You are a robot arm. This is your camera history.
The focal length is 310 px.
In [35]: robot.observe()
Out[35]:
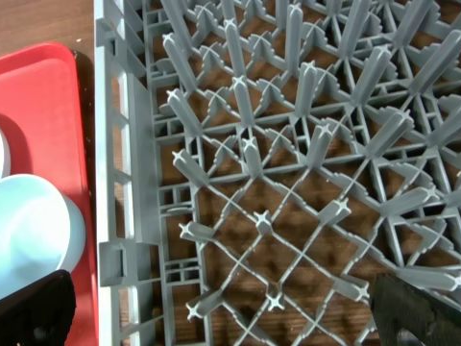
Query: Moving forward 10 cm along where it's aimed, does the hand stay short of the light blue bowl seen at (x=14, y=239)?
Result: yes
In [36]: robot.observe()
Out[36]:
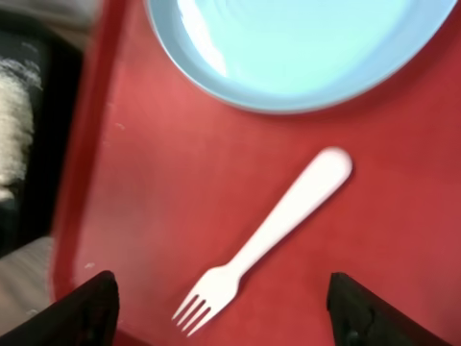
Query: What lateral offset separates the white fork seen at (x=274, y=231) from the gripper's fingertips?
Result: 3.3 cm right
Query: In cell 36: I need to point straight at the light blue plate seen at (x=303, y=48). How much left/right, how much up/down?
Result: 5.0 cm right, 6.1 cm up
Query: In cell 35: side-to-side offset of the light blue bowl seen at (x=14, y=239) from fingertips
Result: 21.9 cm left
